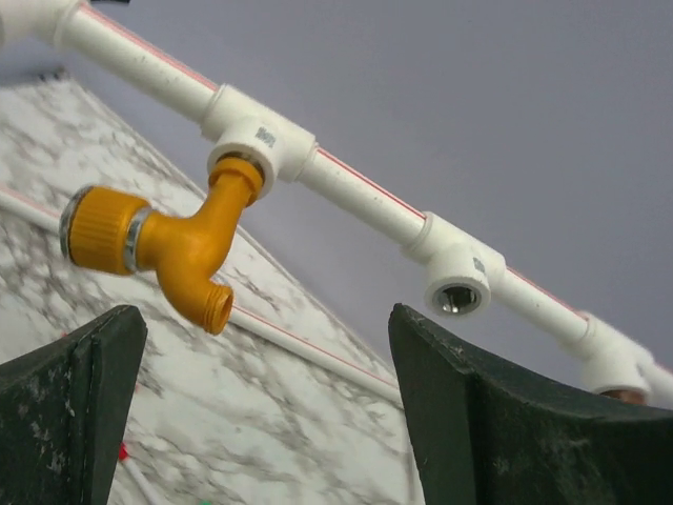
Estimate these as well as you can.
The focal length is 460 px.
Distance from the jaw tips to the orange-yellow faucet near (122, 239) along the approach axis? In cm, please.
4.6 cm ahead.
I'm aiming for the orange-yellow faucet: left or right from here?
Hmm, left.
